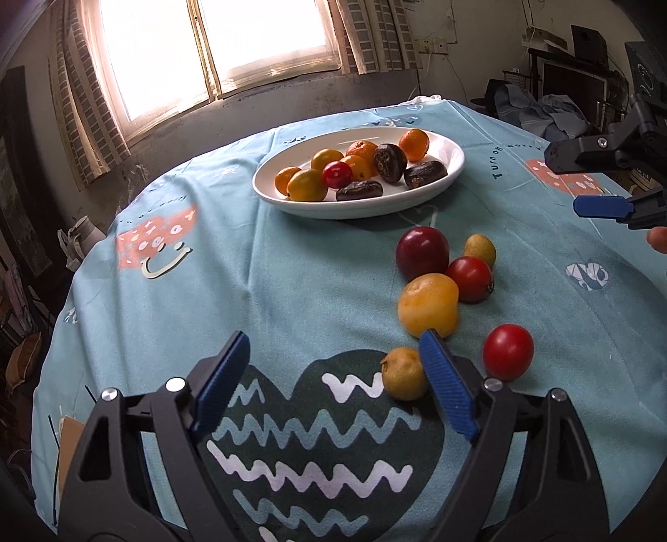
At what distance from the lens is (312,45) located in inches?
30.78

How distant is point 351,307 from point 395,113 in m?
0.523

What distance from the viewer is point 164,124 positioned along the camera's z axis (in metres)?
0.804

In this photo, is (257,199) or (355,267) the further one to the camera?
(257,199)

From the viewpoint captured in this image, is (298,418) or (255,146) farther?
(255,146)

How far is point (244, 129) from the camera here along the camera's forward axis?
943 millimetres

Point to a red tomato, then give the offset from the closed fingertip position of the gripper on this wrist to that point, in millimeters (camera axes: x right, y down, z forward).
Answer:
[470,277], offset (85, -27, 12)

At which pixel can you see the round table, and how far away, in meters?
[250,291], 0.193 meters

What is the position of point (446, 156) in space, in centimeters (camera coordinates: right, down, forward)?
(14.0, -13.5, 27.6)

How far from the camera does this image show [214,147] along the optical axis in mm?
954

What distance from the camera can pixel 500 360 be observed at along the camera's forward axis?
0.336 ft

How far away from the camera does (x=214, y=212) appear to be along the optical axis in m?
0.287

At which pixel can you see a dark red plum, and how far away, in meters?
(422, 252), 0.156 meters

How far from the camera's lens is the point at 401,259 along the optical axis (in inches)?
6.43

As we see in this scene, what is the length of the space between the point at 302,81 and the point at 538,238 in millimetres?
1070

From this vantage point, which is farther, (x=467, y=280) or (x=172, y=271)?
(x=172, y=271)

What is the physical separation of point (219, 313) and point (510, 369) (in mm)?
197

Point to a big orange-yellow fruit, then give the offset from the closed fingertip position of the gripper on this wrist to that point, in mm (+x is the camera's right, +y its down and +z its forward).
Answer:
[428,304], offset (50, -14, -2)

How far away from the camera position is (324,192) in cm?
24.7

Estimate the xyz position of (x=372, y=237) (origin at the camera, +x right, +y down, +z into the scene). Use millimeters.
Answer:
(32, -24, 215)

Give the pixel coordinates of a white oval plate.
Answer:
[452,166]

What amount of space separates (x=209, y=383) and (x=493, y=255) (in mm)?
182
